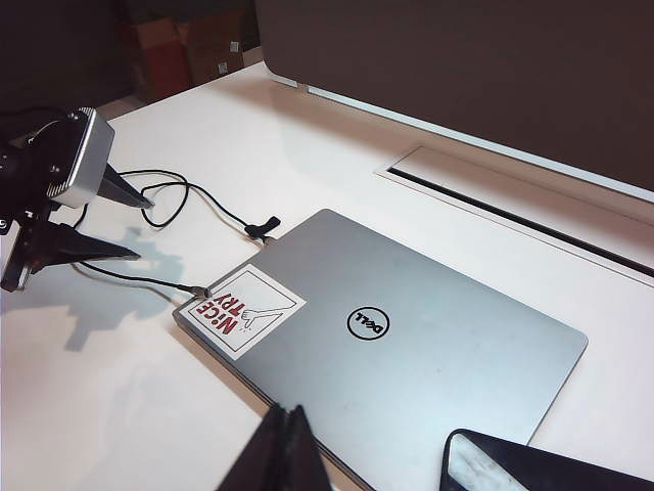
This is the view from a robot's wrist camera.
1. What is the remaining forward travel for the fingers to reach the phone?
Approx. 141 millimetres.
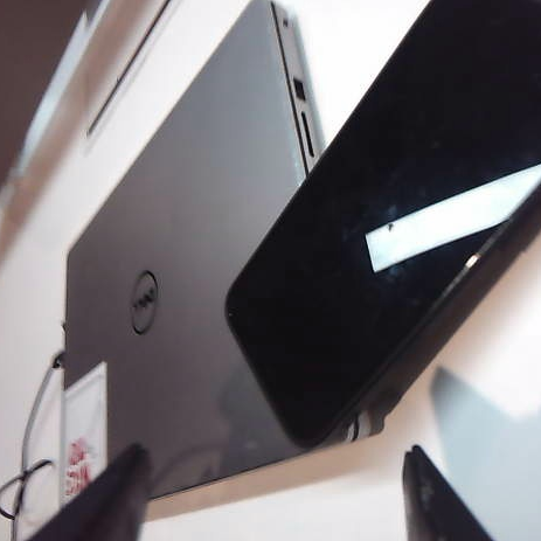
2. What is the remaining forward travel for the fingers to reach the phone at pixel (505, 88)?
Approx. 102 millimetres.
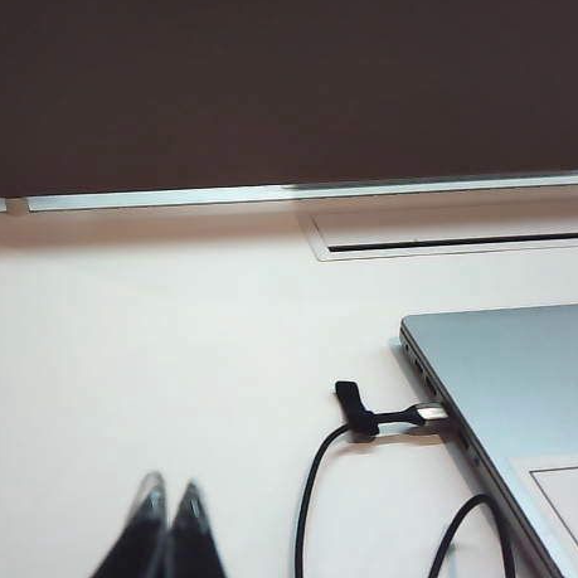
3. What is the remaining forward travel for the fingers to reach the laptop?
Approx. 197 millimetres.
